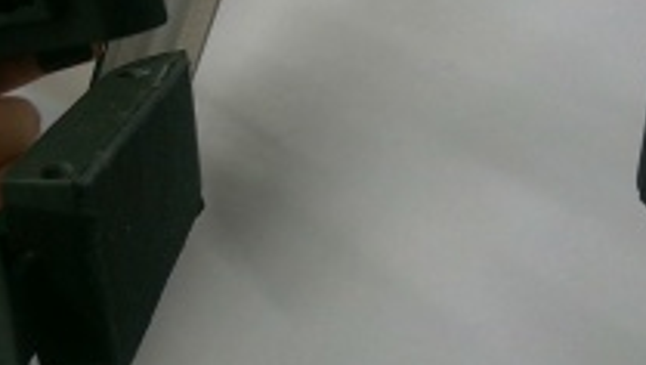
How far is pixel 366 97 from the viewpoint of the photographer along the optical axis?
261 mm

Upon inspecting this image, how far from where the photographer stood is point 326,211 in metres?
0.246

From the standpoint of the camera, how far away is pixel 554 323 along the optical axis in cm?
18.3

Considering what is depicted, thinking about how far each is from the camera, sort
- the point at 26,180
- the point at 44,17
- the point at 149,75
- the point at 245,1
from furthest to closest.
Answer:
the point at 245,1
the point at 44,17
the point at 149,75
the point at 26,180

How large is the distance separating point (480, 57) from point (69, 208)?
19.2 centimetres

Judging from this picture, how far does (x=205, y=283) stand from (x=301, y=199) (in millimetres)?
49

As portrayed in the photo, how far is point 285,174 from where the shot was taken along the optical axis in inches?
10.46

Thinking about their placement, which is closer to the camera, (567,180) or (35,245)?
(35,245)

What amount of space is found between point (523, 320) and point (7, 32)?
0.147 metres

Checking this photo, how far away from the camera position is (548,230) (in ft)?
0.641

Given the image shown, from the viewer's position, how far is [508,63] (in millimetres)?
230

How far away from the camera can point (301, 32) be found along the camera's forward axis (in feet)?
0.989

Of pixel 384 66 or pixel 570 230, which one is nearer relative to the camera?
pixel 570 230

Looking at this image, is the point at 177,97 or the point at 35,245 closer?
the point at 35,245

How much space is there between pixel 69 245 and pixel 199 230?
206mm

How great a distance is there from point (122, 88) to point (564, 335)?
138 millimetres

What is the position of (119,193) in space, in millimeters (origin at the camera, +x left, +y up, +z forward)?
(23, -1, 78)

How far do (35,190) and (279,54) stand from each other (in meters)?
0.239

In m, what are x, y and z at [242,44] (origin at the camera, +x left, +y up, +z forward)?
(0.038, 0.066, 0.322)

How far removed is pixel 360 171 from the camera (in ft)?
0.805

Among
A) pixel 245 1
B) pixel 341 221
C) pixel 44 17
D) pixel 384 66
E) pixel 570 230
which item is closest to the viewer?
pixel 44 17

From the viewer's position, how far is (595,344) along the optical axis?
175mm

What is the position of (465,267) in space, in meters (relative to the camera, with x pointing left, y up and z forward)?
(-0.043, -0.026, 0.205)
